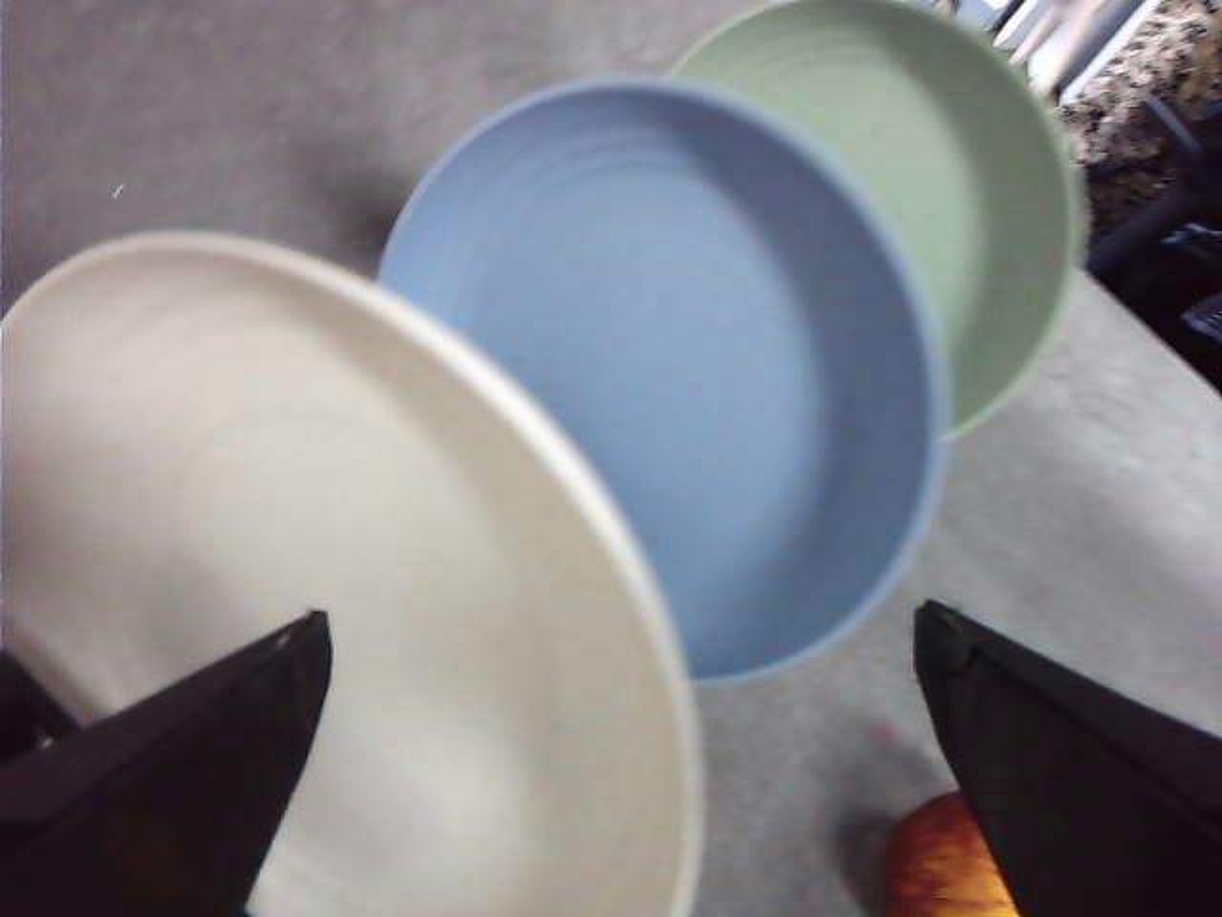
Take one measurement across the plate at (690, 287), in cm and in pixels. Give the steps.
Physical span ≈ 18.5 cm
Opposite edges: (515, 106), (890, 579)
Apparent span = √((890 − 515)² + (579 − 106)²) = 604 px
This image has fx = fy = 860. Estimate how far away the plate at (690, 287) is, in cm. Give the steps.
Depth = focal length × physical span ÷ apparent span = 860 × 18.5 ÷ 604 = 26.3 cm
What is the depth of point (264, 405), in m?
0.20
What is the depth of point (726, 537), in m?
0.30
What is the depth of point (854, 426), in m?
0.27
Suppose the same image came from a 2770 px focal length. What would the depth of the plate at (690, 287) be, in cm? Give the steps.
Depth = focal length × physical span ÷ apparent span = 2770 × 18.5 ÷ 604 = 84.8 cm
